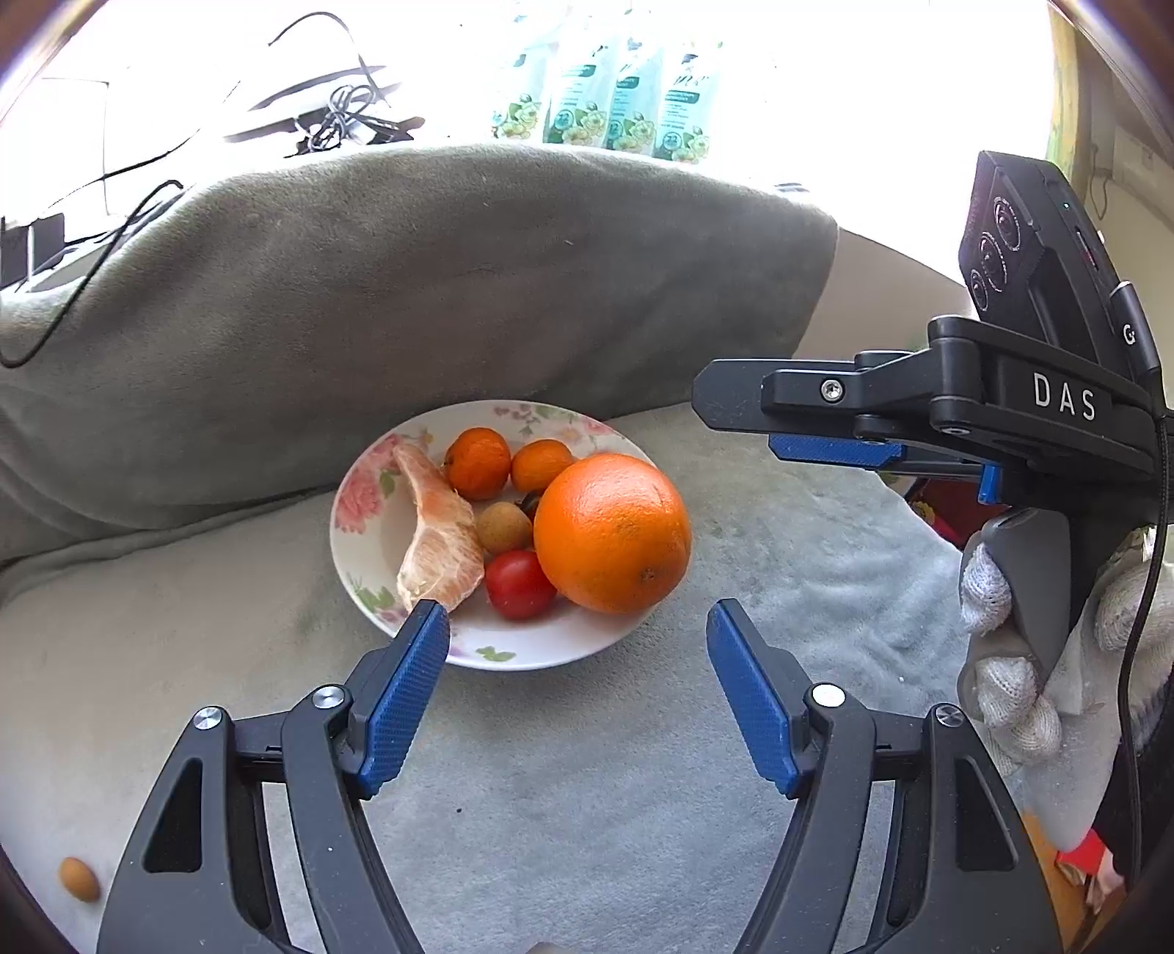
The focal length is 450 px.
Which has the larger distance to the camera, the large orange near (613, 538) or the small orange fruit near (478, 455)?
The small orange fruit.
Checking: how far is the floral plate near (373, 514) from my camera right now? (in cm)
Its depth is about 21.8 centimetres.
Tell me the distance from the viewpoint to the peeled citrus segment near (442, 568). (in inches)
Close to 7.1 inches.
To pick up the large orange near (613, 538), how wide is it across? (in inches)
It's about 2.4 inches across.
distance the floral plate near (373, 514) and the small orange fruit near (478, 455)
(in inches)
About 2.6 inches.
